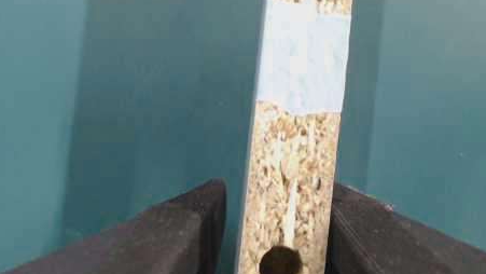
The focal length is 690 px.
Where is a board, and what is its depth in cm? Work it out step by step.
Location: (293, 145)
Opposite edges: (249, 157), (336, 164)
Span in pixels = √((336 − 249)² + (164 − 157)²) = 87 px
Real span ≈ 1.6 cm
Depth = focal length × real span ÷ span in pixels = 690 × 1.6 ÷ 87 = 12.7 cm
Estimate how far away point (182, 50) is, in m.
0.159
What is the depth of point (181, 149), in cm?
15.9
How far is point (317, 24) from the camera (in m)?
0.131
